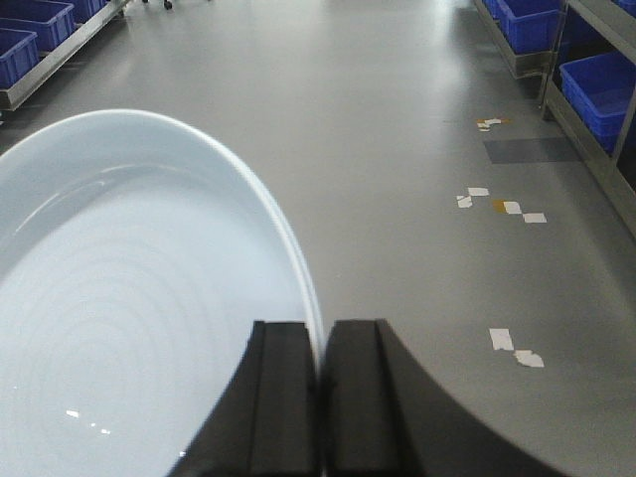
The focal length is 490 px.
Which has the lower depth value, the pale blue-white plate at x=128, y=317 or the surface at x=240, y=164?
The surface at x=240, y=164

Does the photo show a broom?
Nope

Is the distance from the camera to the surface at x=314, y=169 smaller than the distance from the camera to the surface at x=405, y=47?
Yep

